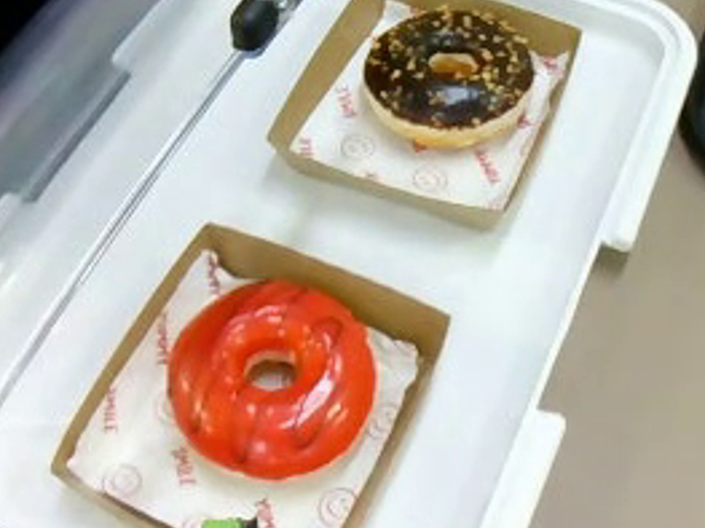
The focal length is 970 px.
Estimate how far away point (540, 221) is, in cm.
50.3
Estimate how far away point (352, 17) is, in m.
0.546
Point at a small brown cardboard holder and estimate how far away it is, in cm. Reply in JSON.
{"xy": [247, 258], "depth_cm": 45.5}
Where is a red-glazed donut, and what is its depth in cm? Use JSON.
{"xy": [258, 432], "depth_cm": 39.5}
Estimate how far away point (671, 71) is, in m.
0.549
